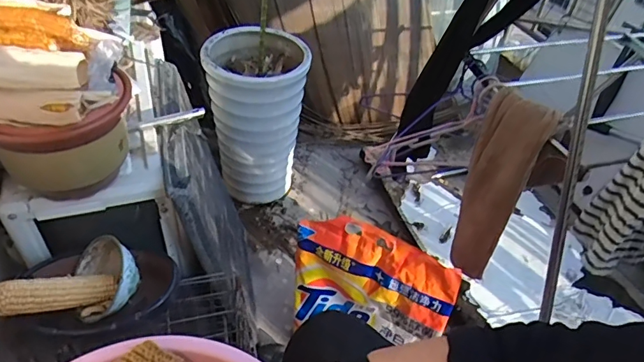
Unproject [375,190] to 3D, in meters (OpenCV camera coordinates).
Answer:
(0.173, 0.032, 1.522)

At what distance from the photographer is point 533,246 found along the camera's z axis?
1.344 meters

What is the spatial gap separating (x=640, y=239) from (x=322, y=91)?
42.65 inches

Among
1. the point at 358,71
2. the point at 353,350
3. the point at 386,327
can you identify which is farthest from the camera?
the point at 358,71

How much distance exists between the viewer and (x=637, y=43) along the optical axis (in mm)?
1125

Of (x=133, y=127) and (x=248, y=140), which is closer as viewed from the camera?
(x=133, y=127)

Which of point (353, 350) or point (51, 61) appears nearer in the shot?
point (51, 61)

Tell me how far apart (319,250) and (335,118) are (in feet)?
2.598

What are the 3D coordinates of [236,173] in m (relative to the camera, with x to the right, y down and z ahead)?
(-0.250, -0.022, 1.393)

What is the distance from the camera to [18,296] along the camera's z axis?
0.623 m

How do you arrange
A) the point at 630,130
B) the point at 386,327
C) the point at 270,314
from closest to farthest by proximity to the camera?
the point at 386,327 → the point at 270,314 → the point at 630,130

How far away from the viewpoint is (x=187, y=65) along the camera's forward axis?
1593 mm

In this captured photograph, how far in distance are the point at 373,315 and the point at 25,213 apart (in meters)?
0.647

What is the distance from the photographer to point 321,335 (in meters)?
0.639

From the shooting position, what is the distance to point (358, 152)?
1660 mm

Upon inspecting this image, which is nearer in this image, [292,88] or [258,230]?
[292,88]

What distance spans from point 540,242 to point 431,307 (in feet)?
2.137

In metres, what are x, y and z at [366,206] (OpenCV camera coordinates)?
(0.140, 0.081, 1.498)

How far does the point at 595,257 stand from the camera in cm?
70.0

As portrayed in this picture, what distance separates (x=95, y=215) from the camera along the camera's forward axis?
0.724 m

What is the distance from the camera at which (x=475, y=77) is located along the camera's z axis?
3.007ft

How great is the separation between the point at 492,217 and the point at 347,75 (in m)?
0.793

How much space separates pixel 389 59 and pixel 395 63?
0.025 meters
